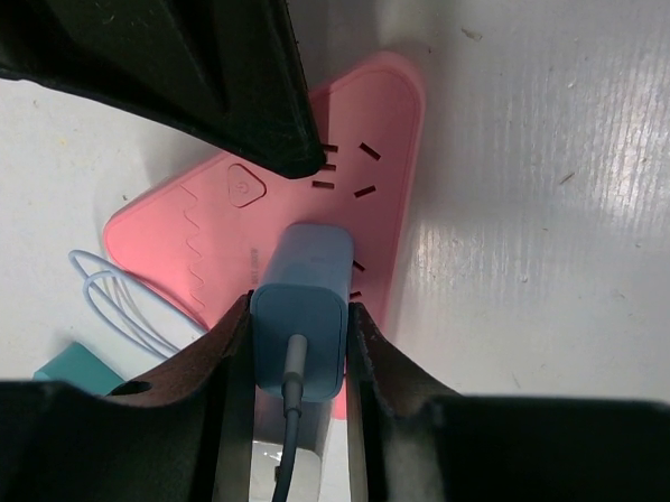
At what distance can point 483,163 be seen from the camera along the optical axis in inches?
6.04

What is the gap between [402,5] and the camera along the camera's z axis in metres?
0.140

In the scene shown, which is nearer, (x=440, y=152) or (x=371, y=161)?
(x=371, y=161)

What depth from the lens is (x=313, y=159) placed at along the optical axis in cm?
12.8

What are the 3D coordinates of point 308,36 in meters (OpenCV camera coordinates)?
(-0.009, -0.074, 0.152)

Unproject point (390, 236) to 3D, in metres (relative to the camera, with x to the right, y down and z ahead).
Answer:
(0.018, -0.005, 0.145)

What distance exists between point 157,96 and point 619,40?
12.9 cm

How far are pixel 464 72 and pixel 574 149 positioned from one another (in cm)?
4.3

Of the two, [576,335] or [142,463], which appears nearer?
[142,463]

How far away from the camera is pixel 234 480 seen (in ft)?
0.310

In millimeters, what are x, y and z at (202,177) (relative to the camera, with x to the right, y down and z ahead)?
(-44, -24, 143)

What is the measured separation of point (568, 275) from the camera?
0.529 ft

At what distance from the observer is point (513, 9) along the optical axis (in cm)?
13.1

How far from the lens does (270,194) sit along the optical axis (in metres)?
0.142

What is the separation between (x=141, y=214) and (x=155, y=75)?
66 millimetres

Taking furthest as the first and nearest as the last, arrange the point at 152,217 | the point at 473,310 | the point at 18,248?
the point at 18,248, the point at 473,310, the point at 152,217

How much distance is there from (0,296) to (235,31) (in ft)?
0.930

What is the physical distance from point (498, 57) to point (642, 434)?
5.20 inches

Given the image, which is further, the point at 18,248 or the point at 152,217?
the point at 18,248

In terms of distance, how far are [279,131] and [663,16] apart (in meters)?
0.110

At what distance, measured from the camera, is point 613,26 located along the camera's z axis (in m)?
0.126

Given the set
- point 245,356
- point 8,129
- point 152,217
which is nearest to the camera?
point 245,356

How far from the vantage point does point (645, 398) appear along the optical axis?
0.174m
